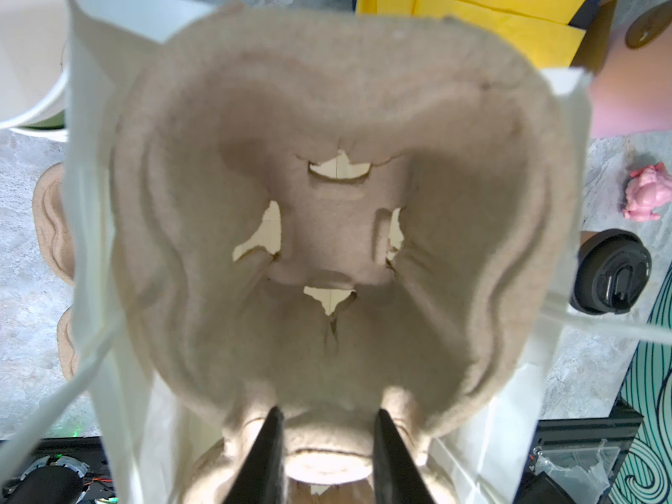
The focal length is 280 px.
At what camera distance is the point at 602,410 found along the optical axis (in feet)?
1.687

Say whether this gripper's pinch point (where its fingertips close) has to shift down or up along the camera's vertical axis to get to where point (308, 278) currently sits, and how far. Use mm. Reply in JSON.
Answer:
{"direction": "up", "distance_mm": 43}

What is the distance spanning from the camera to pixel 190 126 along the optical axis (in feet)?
0.197

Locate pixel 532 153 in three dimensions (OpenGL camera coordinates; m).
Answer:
(0.041, 0.019, -0.062)

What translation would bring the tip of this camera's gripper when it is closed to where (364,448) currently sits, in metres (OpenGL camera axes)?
(0.014, -0.003, 0.007)

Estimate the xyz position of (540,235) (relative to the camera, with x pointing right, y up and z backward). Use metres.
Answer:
(0.047, 0.003, -0.067)

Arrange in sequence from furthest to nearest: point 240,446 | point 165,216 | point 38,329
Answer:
point 38,329, point 240,446, point 165,216

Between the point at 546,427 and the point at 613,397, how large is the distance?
0.440 feet

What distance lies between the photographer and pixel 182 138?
0.061 meters

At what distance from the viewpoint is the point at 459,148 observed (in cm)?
7.2

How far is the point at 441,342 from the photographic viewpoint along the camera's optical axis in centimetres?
9.1

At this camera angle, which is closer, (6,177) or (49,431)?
(6,177)

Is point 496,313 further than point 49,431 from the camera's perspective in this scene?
No

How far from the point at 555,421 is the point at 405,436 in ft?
1.884

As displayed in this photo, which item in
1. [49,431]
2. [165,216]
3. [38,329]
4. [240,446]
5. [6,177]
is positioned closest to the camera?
[165,216]

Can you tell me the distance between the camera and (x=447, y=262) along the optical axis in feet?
0.286

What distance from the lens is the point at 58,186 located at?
213 millimetres

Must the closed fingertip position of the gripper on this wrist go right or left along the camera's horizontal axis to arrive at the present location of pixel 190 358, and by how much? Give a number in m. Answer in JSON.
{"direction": "left", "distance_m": 0.034}

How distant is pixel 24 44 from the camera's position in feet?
0.518

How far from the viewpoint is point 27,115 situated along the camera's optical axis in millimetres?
105

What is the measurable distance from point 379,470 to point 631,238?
37.7cm

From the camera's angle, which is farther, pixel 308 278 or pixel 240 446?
pixel 308 278

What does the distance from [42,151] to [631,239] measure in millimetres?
594

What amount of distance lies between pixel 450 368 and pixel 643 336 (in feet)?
2.037

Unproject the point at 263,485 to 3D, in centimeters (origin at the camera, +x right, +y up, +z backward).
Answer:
(-1.6, -5.0, -6.2)

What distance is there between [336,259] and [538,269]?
6.4 centimetres

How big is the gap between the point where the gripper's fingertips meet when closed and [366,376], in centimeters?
2.1
